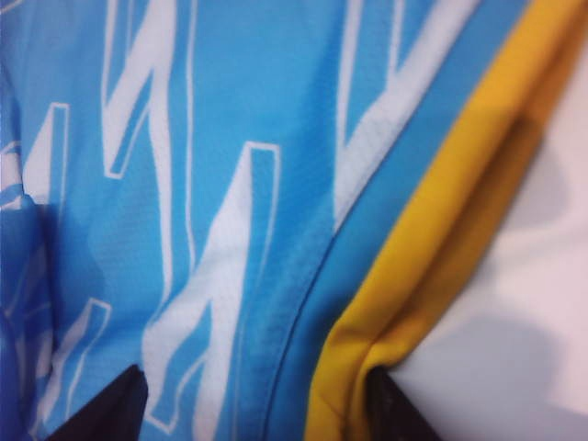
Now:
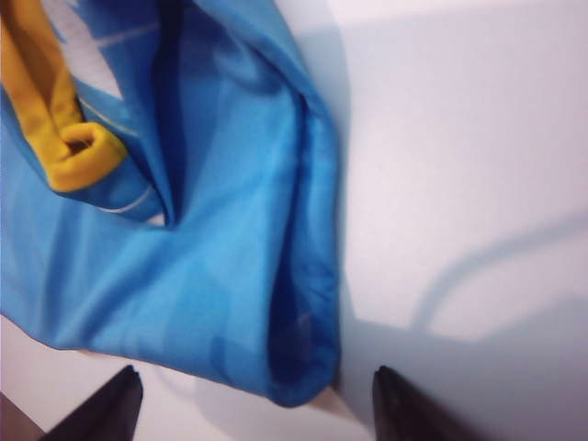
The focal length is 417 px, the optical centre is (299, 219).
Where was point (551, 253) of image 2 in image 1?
out of view
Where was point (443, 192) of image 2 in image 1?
out of view
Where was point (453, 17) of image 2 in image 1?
out of view
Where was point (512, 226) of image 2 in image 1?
out of view
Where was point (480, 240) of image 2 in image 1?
out of view
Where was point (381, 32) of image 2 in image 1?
out of view
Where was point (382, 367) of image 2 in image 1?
on the gripper
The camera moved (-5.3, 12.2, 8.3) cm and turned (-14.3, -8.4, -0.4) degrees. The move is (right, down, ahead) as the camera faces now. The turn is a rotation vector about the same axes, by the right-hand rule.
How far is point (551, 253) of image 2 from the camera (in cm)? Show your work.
In image 1: out of view, so can't triangulate
Depth ~ 7.5 cm
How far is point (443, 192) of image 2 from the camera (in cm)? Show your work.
In image 1: out of view, so can't triangulate
Depth ~ 8.6 cm
